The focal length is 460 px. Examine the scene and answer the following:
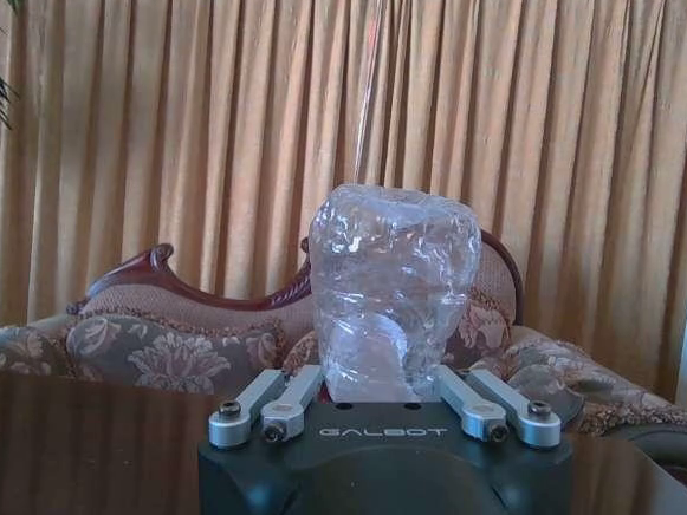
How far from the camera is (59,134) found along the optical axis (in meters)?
2.263

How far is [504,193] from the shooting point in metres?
2.259

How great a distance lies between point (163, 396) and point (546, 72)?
230.3 centimetres

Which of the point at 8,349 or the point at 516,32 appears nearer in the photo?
the point at 8,349

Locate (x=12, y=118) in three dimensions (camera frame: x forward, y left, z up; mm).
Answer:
(2251, 1623, 682)

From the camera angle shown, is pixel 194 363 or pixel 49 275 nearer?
pixel 194 363

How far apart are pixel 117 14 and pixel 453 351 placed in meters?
2.197

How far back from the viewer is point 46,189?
2275 millimetres

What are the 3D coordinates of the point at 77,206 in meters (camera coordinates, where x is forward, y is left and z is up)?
(2.293, 1.324, 0.257)

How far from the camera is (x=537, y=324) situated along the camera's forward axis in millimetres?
2262

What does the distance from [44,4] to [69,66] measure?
1.029 feet

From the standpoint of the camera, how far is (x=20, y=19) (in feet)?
7.303

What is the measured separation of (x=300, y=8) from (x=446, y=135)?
0.924 metres

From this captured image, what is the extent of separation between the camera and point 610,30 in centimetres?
219.5

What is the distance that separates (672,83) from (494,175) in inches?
37.51

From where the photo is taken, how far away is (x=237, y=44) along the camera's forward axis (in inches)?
87.23

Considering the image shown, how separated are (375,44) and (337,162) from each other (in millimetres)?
590

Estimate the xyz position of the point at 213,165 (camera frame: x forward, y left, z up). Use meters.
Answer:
(2.251, 0.632, 0.447)

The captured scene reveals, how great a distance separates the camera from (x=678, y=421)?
2.835 feet

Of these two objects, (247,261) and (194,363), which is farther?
(247,261)

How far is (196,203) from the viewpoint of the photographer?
7.481ft
